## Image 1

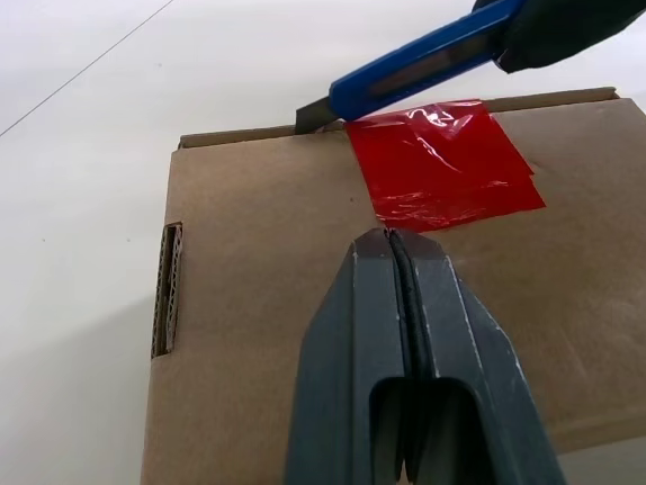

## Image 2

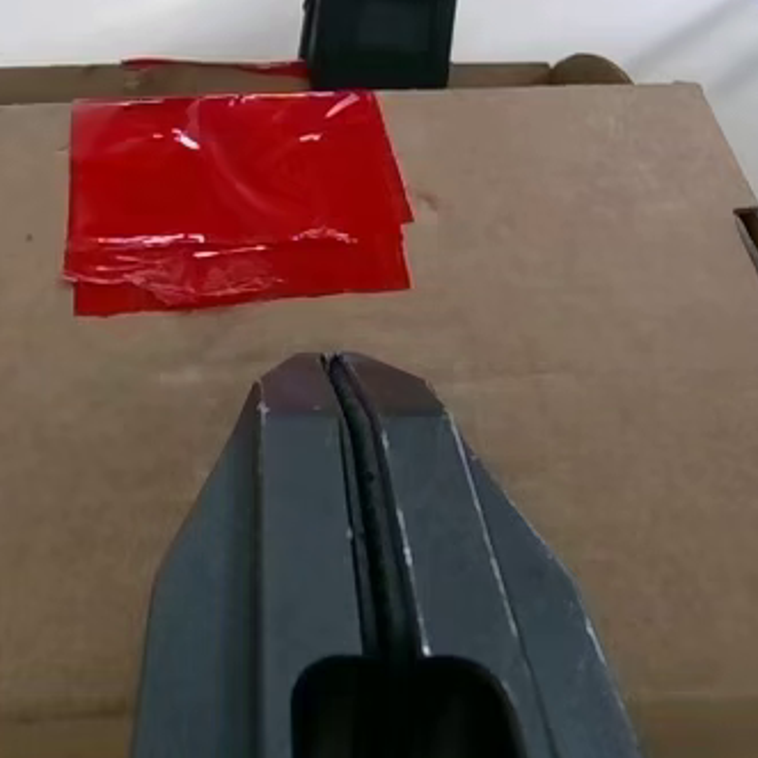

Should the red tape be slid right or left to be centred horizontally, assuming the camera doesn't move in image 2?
right
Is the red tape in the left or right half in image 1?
right
